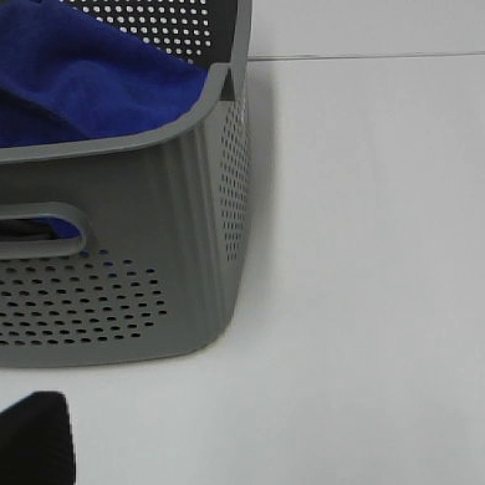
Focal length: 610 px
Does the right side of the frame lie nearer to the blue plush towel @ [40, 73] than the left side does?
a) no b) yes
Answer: a) no
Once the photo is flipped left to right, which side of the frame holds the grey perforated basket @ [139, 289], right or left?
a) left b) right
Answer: b) right
